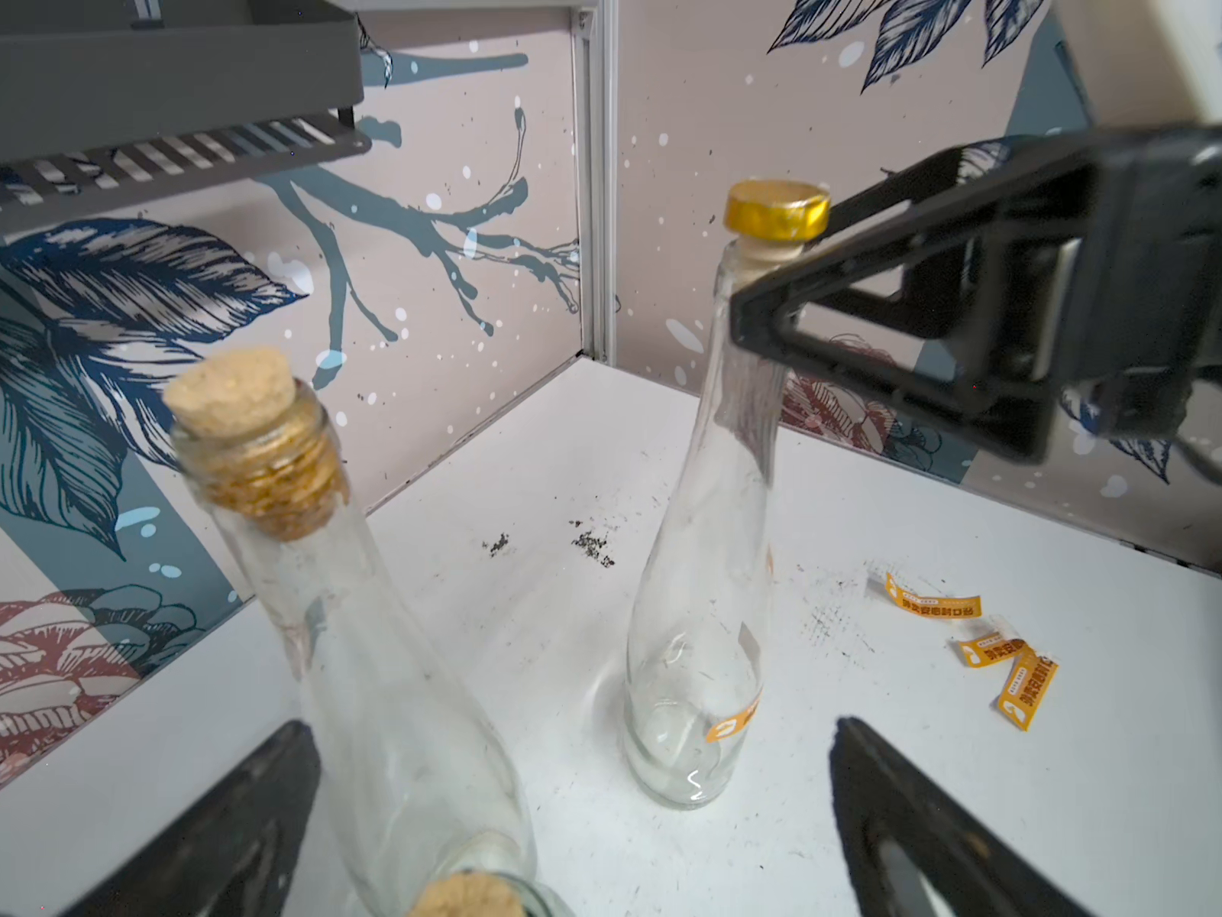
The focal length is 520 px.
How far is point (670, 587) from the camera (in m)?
0.233
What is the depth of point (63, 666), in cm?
39.4
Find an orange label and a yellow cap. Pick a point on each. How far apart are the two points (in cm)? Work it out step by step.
Orange label: at (921, 606), depth ≈ 43.5 cm
Yellow cap: at (779, 212), depth ≈ 14.4 cm
Offset in the image plane ≈ 30.3 cm
Depth offset = 43.5 - 14.4 = 29.1 cm
Total distance = sqrt(offset in the image plane^2 + depth offset^2) = sqrt(30.3^2 + 29.1^2) = 42.0 cm
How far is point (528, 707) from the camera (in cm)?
38.6
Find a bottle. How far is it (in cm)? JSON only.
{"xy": [703, 600], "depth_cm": 22.6}
